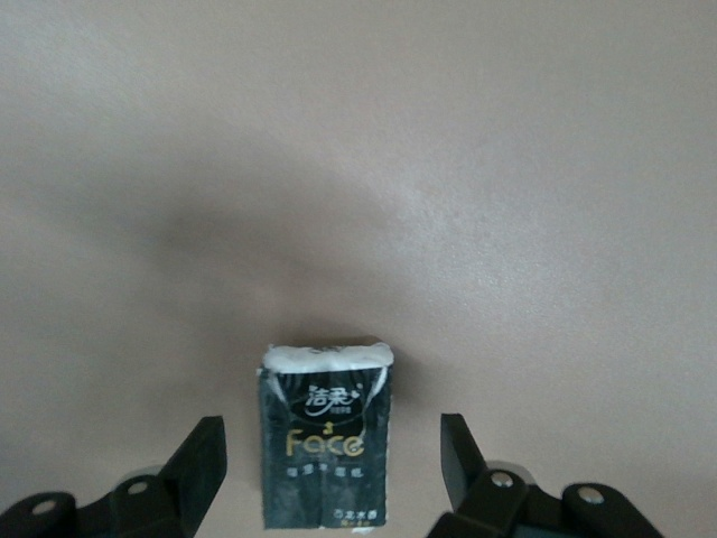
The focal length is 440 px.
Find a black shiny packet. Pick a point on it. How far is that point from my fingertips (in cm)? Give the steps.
Where the fingertips would meet: at (332, 428), depth ≈ 16.4 cm
Black shiny packet: at (326, 426), depth ≈ 17.1 cm
Forward = object depth - fingertip depth = 17.1 - 16.4 = 0.7 cm
Right of the fingertips ≈ -0.3 cm
Down from the fingertips ≈ 0.2 cm
Total distance = sqrt(forward^2 + right^2 + down^2) = sqrt(0.7^2 + (-0.3)^2 + 0.2^2) = 0.8 cm
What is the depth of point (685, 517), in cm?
20.7
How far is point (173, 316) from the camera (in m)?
0.19
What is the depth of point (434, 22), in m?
0.18
